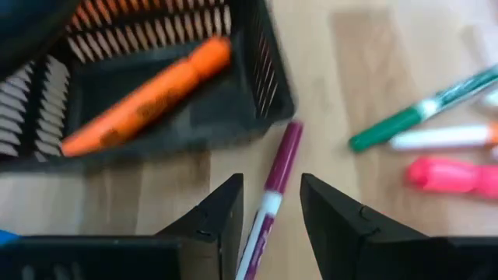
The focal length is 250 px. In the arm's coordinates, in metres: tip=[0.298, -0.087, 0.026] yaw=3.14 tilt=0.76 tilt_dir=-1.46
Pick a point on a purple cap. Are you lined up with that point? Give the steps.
Purple cap: at (277, 179)
Where the gripper would land if lowered straight down: (275, 199)
Offset right in the image ≈ 0.002 m
Offset up in the image ≈ 0.011 m
Image right, in the arm's axes = (cos(yaw), sin(yaw)) = (cos(3.14), sin(3.14)) = (-1.000, 0.002)
Image up, in the arm's axes = (-sin(yaw), cos(yaw)) = (-0.002, -1.000)
Move = offset right × image right + offset up × image up = 0.002 × (-1.000, 0.002) + 0.011 × (-0.002, -1.000) = (-0.002, -0.011) m
Target = tip + move = (0.298, -0.087) + (-0.002, -0.011) = (0.296, -0.098) m
Length of the move = √((-0.002)² + (-0.011)²) = 0.011 m
Lined up (within 0.02 m)? 0.011 < 0.02, so yes
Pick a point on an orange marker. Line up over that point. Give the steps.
Orange marker: at (111, 128)
Where the gripper would land if lowered straight down: (275, 199)
Offset right in the image ≈ -0.095 m
Offset up in the image ≈ 0.042 m
Image right, in the arm's axes = (cos(yaw), sin(yaw)) = (cos(3.14), sin(3.14)) = (-1.000, 0.002)
Image up, in the arm's axes = (-sin(yaw), cos(yaw)) = (-0.002, -1.000)
Move = offset right × image right + offset up × image up = -0.095 × (-1.000, 0.002) + 0.042 × (-0.002, -1.000) = (0.095, -0.042) m
Target = tip + move = (0.298, -0.087) + (0.095, -0.042) = (0.393, -0.129) m
Length of the move = √(0.095² + (-0.042)²) = 0.104 m
Lined up before moving (within 0.02 m)? 0.104 ≥ 0.02, so no
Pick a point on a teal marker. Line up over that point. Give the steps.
Teal marker: at (450, 96)
Where the gripper would land if lowered straight down: (275, 199)
Offset right in the image ≈ 0.110 m
Offset up in the image ≈ 0.060 m
Image right, in the arm's axes = (cos(yaw), sin(yaw)) = (cos(3.14), sin(3.14)) = (-1.000, 0.002)
Image up, in the arm's axes = (-sin(yaw), cos(yaw)) = (-0.002, -1.000)
Move = offset right × image right + offset up × image up = 0.110 × (-1.000, 0.002) + 0.060 × (-0.002, -1.000) = (-0.110, -0.060) m
Target = tip + move = (0.298, -0.087) + (-0.110, -0.060) = (0.188, -0.147) m
Length of the move = √((-0.110)² + (-0.060)²) = 0.125 m
Lined up before moving (within 0.02 m)? 0.125 ≥ 0.02, so no
